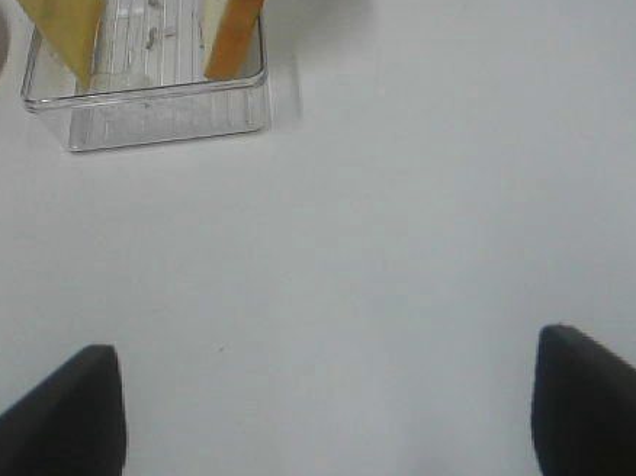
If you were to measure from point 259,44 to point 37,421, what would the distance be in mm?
361

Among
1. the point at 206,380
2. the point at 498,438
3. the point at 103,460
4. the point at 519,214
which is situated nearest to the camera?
the point at 103,460

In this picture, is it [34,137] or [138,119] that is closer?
[138,119]

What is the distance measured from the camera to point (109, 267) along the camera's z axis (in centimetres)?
38.6

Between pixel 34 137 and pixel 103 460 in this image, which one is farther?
pixel 34 137

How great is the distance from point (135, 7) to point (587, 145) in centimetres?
30.7

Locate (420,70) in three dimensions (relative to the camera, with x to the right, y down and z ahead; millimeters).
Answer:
(63, -104, 445)

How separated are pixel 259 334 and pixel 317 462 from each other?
2.65 inches

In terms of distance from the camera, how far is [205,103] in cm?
40.3

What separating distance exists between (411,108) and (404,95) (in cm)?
1.1

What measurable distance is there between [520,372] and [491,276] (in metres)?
0.051

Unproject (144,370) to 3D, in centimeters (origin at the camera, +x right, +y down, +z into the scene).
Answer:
(-8.4, 6.4, 35.5)

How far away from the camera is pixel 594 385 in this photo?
0.098 meters

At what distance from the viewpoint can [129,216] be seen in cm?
40.2

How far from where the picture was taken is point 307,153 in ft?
1.369

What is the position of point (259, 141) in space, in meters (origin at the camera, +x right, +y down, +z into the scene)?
(-0.035, -0.057, 0.424)

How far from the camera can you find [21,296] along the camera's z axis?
381 millimetres

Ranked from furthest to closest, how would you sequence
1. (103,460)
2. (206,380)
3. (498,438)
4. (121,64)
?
(121,64)
(206,380)
(498,438)
(103,460)

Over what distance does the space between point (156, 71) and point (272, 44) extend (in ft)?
0.251

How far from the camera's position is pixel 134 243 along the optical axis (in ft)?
1.289

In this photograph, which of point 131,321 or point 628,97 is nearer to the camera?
point 131,321

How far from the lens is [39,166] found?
42.5 centimetres

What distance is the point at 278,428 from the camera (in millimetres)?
336
